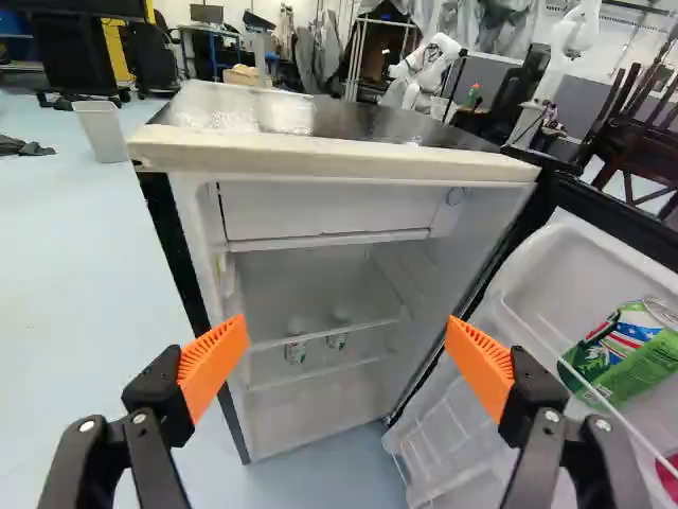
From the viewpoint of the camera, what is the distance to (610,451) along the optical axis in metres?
0.09

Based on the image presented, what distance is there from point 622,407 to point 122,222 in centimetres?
188.6

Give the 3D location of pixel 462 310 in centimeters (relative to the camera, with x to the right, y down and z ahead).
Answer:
(21.4, 8.7, 48.0)

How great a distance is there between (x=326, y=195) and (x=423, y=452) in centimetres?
57.3

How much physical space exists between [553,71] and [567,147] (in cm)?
145.3

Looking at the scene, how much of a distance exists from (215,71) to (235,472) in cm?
708.3

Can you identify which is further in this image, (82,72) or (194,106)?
(82,72)

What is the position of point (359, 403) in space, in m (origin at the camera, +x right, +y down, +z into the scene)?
(0.030, 0.424, 0.770)

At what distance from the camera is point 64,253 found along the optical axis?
109.2 cm

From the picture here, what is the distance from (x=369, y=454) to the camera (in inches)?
27.75

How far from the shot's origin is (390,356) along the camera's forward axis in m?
0.73

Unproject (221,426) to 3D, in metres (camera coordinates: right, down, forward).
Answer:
(-0.355, 0.451, 0.697)

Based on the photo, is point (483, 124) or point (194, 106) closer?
point (194, 106)

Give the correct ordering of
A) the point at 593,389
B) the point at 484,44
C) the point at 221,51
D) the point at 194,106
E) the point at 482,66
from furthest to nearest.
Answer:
the point at 221,51 > the point at 484,44 > the point at 482,66 > the point at 194,106 > the point at 593,389

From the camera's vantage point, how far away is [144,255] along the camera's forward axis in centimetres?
116.9

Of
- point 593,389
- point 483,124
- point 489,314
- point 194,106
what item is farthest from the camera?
point 483,124

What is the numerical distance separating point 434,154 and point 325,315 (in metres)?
0.42

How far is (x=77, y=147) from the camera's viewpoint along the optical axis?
2.00m

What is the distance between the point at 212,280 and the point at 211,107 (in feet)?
0.64

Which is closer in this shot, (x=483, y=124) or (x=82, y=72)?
(x=483, y=124)

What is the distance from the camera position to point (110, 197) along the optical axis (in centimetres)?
149.6

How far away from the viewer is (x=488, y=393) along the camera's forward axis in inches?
5.12

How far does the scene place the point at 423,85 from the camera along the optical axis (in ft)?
6.94
